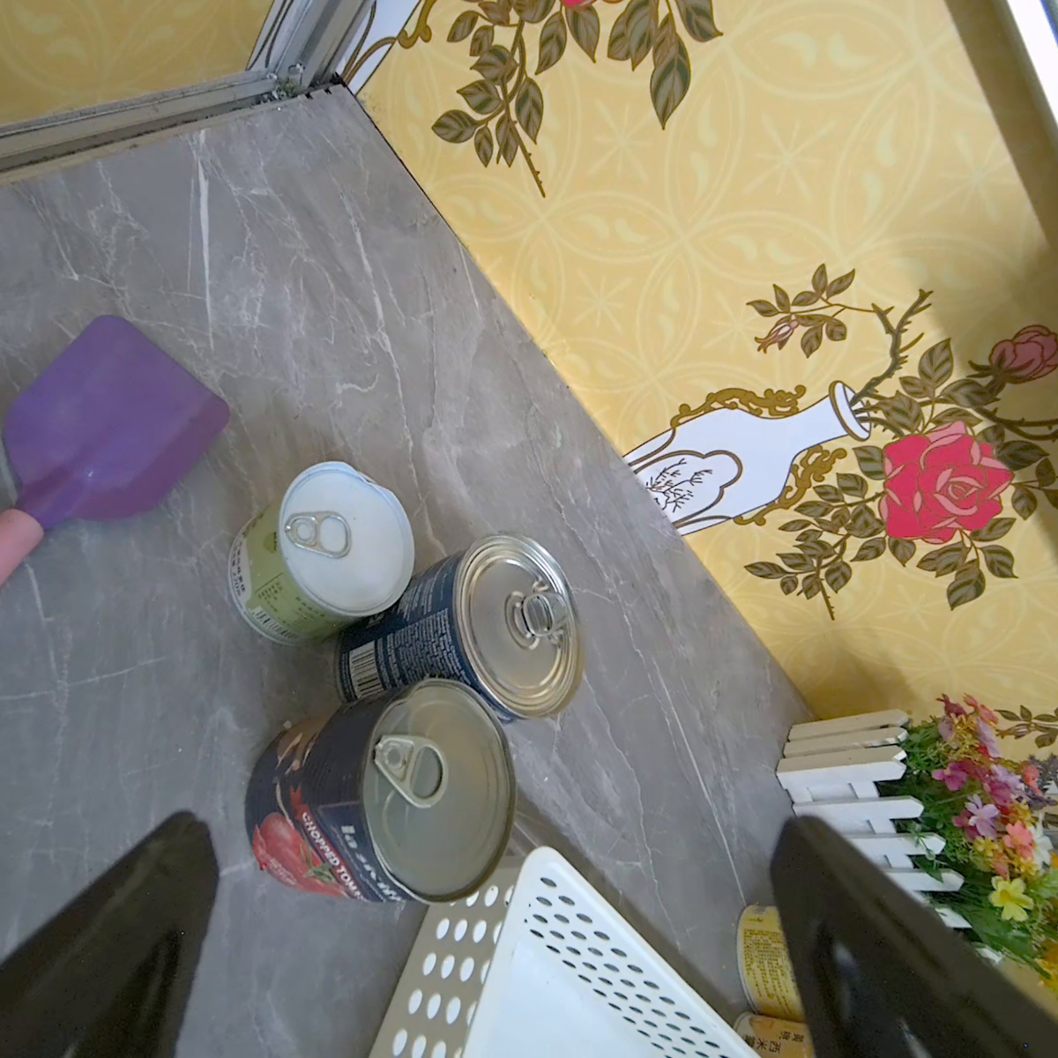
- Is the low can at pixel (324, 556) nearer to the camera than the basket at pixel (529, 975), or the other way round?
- the low can
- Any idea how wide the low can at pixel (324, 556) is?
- 3.8 in
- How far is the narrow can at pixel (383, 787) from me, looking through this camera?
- 8.4 in
